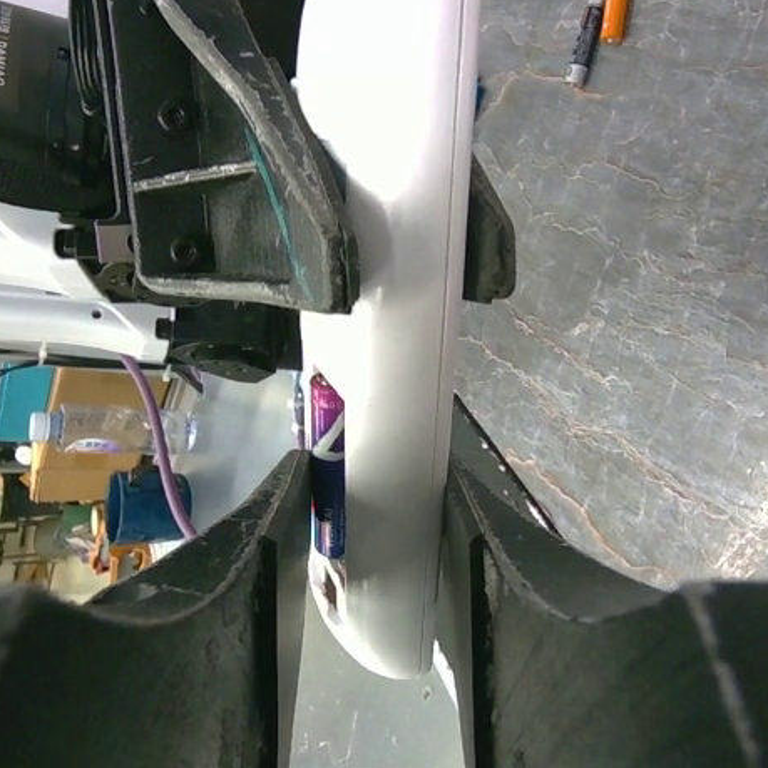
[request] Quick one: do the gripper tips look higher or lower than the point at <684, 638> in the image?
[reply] Higher.
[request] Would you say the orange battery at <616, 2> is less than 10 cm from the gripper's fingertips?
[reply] No.
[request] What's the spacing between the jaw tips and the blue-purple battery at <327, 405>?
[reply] Approximately 2.3 cm.
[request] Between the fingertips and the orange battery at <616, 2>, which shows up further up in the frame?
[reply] The orange battery at <616, 2>.
